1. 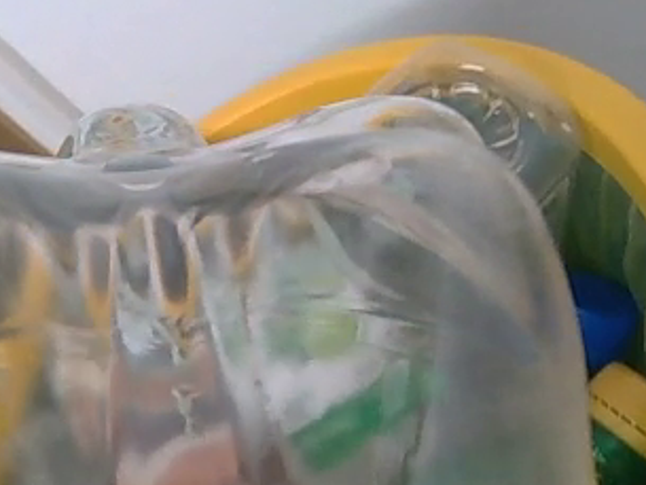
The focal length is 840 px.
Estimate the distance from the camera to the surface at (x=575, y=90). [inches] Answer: 9.7
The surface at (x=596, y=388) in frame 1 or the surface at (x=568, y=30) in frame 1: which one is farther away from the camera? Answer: surface at (x=568, y=30) in frame 1
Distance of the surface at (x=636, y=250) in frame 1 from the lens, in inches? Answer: 9.7
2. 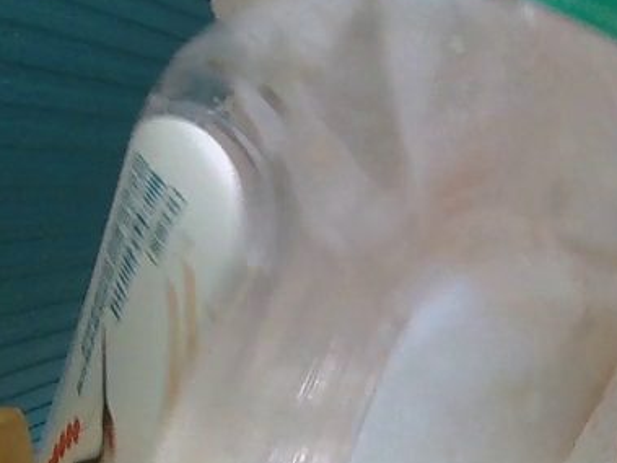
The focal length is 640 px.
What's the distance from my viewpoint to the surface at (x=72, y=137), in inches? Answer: 4.0
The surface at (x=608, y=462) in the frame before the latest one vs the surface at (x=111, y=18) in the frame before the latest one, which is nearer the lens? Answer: surface at (x=608, y=462) in the frame before the latest one
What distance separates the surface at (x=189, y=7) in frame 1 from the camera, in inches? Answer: 21.7
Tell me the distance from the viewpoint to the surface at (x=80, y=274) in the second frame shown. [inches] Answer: 4.3
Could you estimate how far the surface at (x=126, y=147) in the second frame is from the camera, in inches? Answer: 4.4
